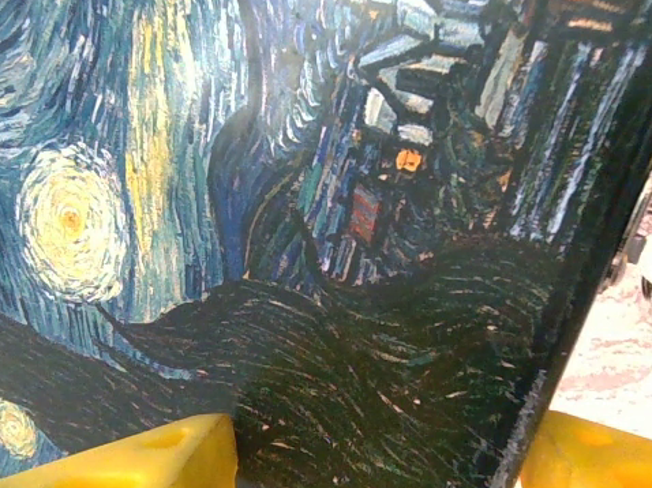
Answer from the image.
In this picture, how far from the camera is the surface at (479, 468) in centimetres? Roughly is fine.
Roughly 8cm from the viewpoint.
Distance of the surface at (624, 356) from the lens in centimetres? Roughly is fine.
The depth is 14cm.
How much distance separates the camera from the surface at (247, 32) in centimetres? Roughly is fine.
8cm.
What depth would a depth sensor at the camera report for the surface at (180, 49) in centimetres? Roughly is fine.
Its depth is about 8cm.
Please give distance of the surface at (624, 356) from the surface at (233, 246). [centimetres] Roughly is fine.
11cm
